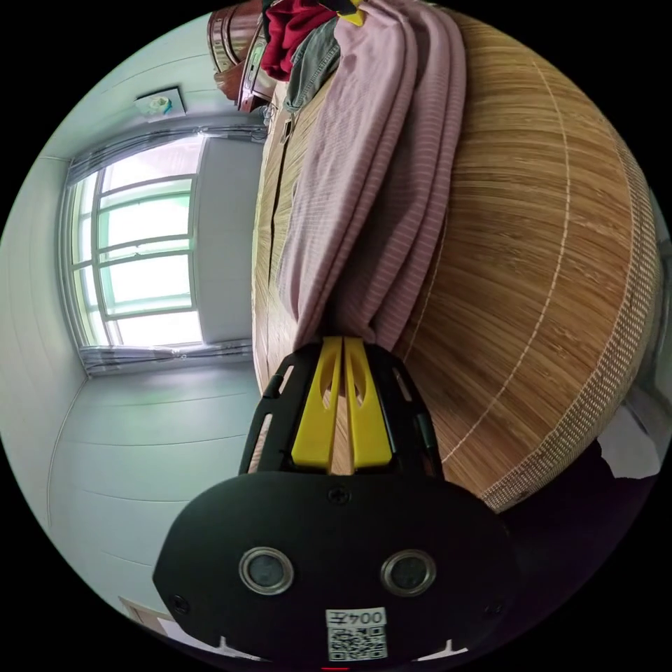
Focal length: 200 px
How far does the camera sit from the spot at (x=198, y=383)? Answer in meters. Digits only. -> 2.07
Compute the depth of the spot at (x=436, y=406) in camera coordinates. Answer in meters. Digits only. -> 0.13
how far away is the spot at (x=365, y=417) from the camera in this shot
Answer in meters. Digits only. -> 0.08
